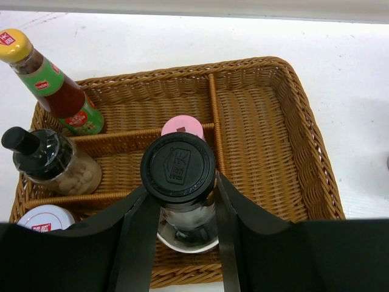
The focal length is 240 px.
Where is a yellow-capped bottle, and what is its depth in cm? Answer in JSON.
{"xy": [42, 79], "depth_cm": 25.8}
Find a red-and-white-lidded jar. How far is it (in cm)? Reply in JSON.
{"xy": [45, 218], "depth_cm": 24.5}
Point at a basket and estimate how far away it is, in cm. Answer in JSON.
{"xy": [307, 159], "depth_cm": 31.3}
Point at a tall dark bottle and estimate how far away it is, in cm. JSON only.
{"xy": [178, 168], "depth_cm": 10.6}
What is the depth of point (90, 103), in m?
0.337
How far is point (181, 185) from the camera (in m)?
0.103
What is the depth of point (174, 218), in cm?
12.9
